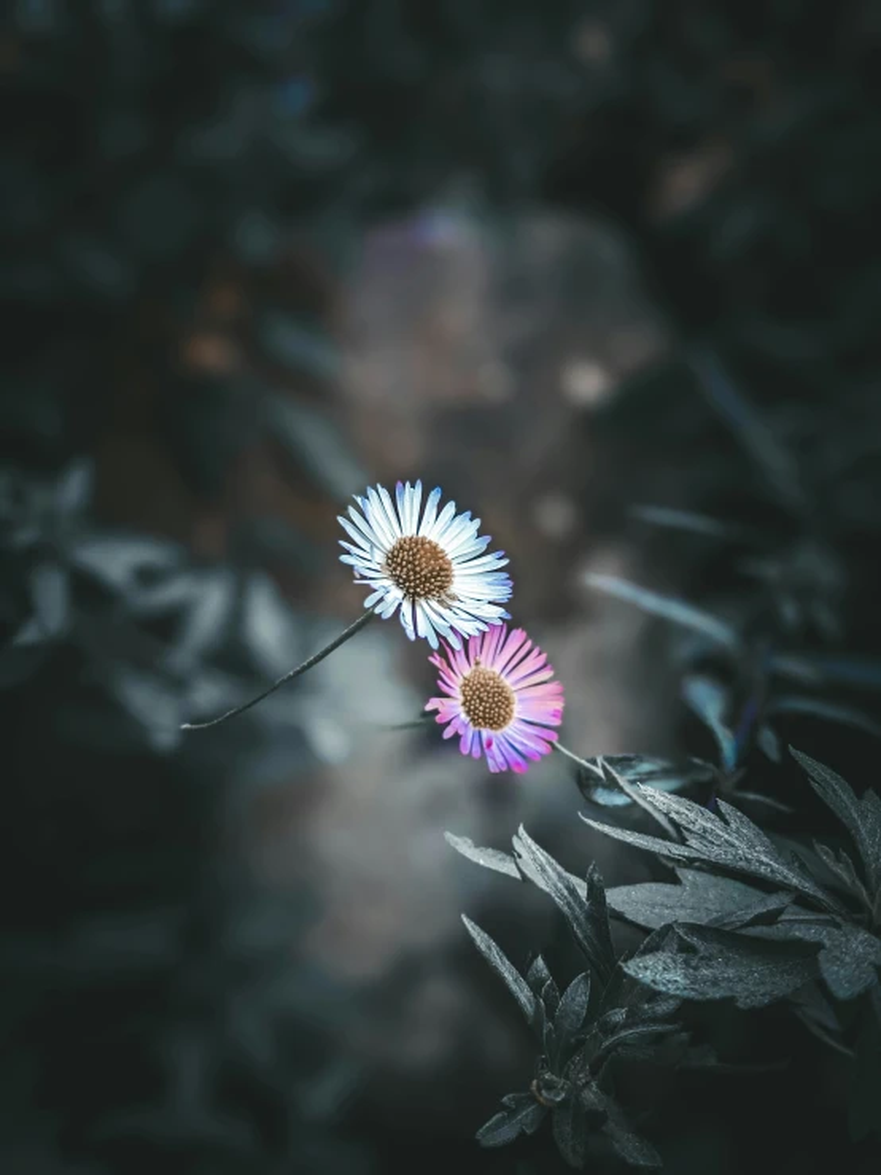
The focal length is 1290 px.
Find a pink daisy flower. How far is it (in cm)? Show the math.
Location: (498, 698)
Edges: (469, 639), (528, 765)
Size in pixels = sqrt((528 - 469)^2 + (765 - 639)^2) = 139 px
Actual size: about 1.6 cm
Distance = focal length * actual size / size in pixels = 1290 * 1.6 / 139 = 14.8 cm
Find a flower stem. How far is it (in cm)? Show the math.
Location: (288, 674)
Edges: (182, 729), (374, 614)
Size in pixels = sqrt((374 - 182)^2 + (729 - 614)^2) = 224 px
Actual size: about 2.3 cm
Distance = focal length * actual size / size in pixels = 1290 * 2.3 / 224 = 13.2 cm
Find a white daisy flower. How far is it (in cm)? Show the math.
Location: (425, 565)
Edges: (355, 500), (498, 624)
Size in pixels = sqrt((498 - 355)^2 + (624 - 500)^2) = 189 px
Actual size: about 2.2 cm
Distance = focal length * actual size / size in pixels = 1290 * 2.2 / 189 = 15.0 cm
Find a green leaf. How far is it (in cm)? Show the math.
Location: (719, 843)
Edges: (582, 818), (834, 903)
Size in pixels = sqrt((834 - 582)^2 + (903 - 818)^2) = 266 px
Actual size: about 3.0 cm
Distance = focal length * actual size / size in pixels = 1290 * 3.0 / 266 = 14.5 cm
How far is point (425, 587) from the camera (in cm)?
14.9
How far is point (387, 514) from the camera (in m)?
0.15
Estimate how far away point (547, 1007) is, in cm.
15.2
